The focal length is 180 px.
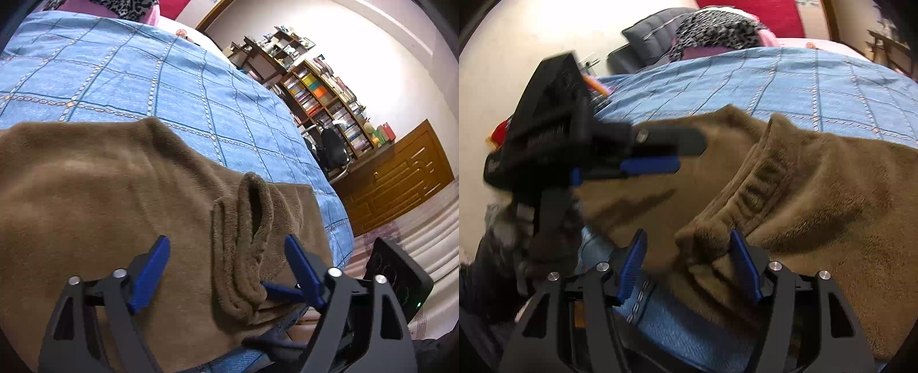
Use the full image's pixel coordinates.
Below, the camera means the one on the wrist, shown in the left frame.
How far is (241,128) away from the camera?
42.8cm

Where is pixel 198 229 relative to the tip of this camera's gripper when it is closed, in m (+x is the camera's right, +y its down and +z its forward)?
(-0.026, 0.004, 0.034)

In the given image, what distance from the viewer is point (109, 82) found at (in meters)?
0.21

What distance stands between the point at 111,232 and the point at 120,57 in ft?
1.26

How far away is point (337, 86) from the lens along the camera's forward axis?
166.3 cm

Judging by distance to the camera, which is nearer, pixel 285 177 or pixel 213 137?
pixel 213 137

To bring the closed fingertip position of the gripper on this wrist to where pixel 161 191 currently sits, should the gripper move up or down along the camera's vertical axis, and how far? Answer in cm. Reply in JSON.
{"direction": "up", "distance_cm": 3.3}

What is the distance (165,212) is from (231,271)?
8.0cm

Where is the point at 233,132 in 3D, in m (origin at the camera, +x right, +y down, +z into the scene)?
(0.016, -0.128, 0.389)

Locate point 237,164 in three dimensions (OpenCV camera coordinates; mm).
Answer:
(19, -46, 331)

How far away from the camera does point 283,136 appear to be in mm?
617

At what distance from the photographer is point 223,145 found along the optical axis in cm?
33.6

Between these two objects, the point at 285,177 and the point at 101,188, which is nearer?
the point at 101,188

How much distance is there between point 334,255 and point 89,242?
0.54 metres

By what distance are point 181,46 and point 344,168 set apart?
6.114ft

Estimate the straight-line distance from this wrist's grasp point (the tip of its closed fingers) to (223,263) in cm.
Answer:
4.0

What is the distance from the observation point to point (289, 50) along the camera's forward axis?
6.993ft

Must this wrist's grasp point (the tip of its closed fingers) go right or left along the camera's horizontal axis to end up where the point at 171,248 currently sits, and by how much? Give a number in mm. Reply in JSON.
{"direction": "left", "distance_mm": 46}

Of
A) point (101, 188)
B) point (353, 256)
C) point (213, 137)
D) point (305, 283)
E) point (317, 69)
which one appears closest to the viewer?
point (305, 283)

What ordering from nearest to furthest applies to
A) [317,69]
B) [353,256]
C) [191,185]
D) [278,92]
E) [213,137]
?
[191,185] < [213,137] < [353,256] < [317,69] < [278,92]

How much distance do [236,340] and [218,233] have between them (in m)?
0.11

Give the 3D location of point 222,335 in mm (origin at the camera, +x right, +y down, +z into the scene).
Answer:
(-4, 132, 120)

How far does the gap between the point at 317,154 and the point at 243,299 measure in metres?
1.64

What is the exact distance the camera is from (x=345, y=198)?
6.295 ft

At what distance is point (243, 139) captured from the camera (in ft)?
1.32

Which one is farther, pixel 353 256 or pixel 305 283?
pixel 353 256

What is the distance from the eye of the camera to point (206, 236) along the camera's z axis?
0.17 meters
